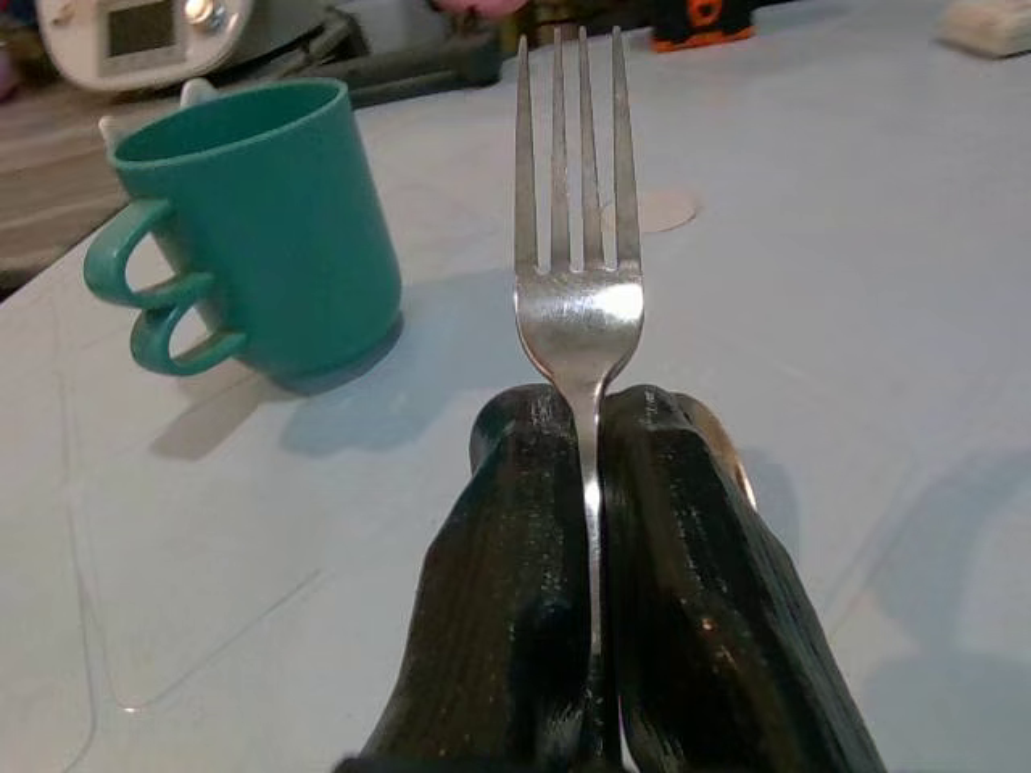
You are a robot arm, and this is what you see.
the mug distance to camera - 0.20 m
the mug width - 0.09 m
